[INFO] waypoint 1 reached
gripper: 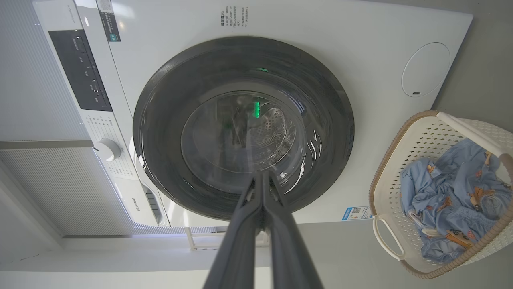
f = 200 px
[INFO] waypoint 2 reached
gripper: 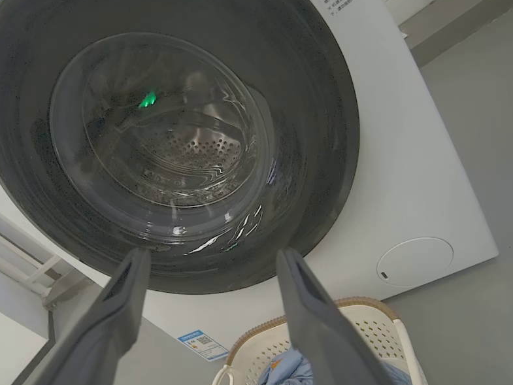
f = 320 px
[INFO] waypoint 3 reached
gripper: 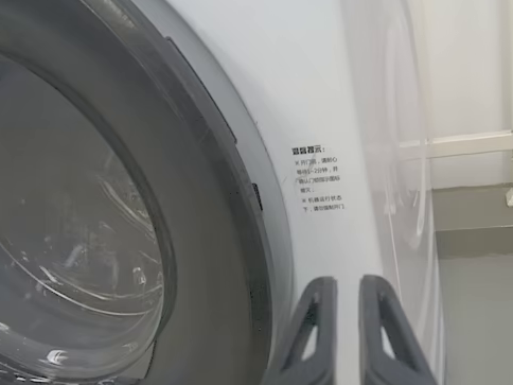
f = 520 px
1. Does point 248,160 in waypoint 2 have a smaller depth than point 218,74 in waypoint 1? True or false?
false
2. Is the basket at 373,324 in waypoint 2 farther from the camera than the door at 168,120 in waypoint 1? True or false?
true
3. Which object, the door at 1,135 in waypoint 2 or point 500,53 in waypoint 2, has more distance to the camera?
point 500,53 in waypoint 2
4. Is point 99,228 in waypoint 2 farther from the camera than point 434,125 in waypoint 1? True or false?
true
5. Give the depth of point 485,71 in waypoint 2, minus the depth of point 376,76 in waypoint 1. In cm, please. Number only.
45.7
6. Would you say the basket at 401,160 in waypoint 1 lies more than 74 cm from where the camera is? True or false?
false
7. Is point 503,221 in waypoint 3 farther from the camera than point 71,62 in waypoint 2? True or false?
true
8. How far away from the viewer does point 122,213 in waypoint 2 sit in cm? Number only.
44.9
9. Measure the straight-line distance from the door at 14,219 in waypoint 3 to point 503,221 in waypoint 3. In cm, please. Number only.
85.2
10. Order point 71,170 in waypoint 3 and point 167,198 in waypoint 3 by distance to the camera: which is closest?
point 167,198 in waypoint 3
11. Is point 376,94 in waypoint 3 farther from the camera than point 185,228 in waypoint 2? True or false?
false
